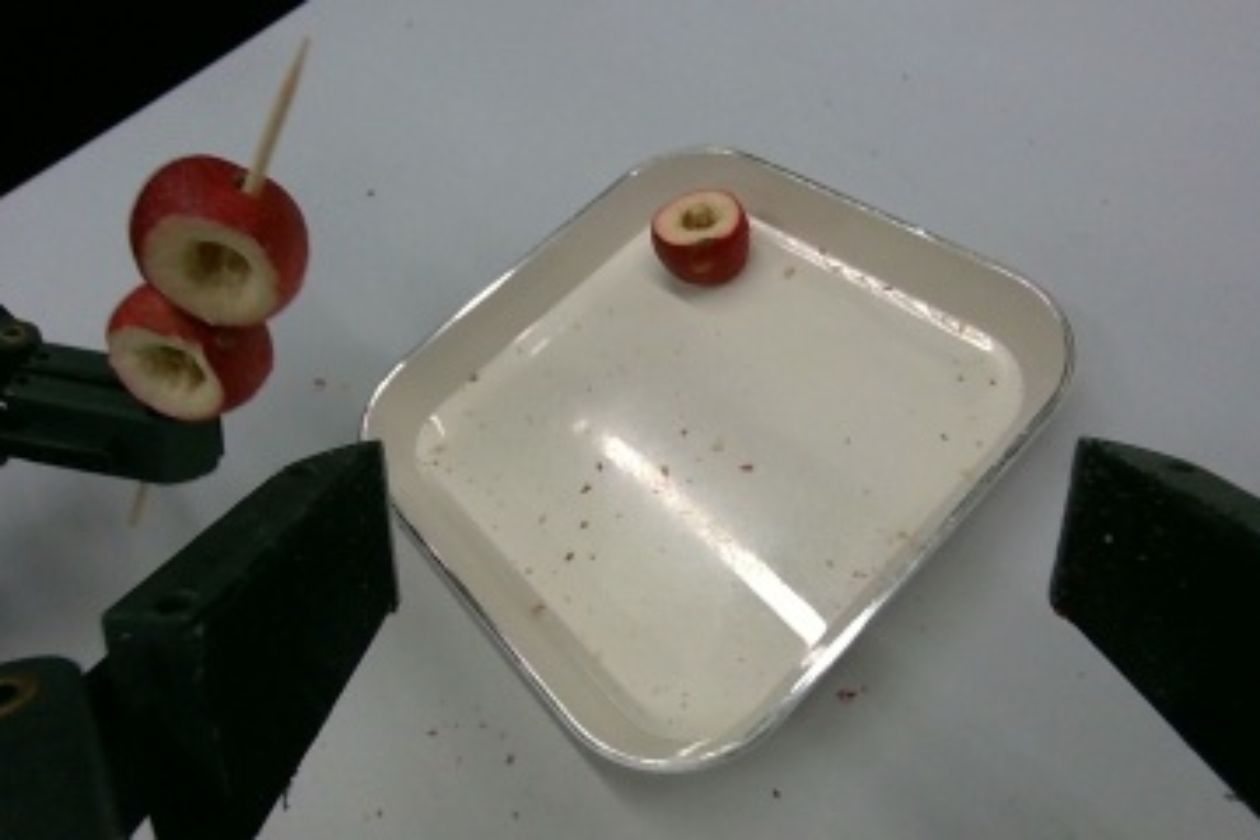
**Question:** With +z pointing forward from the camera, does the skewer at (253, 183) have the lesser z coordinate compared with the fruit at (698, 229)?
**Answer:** yes

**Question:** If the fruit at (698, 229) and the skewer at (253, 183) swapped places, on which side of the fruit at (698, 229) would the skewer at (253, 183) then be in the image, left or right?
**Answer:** right

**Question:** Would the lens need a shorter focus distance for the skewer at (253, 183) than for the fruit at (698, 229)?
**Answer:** yes

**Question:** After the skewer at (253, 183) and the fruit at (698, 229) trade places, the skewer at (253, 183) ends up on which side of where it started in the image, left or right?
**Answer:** right

